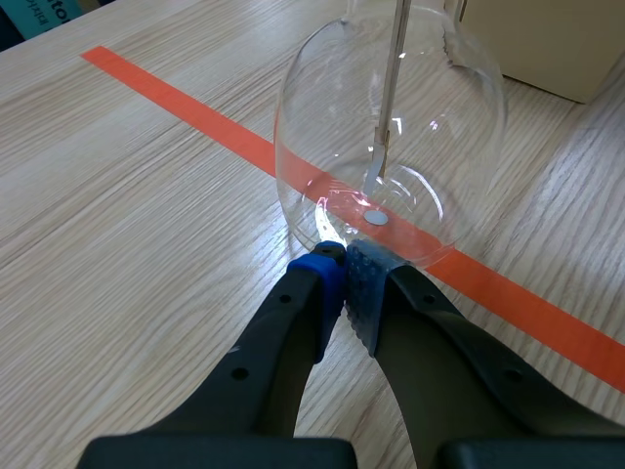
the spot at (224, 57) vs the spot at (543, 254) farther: spot at (224, 57)
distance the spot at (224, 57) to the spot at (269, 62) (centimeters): 3.7
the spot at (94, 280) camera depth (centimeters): 18.7
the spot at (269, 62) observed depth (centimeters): 28.5
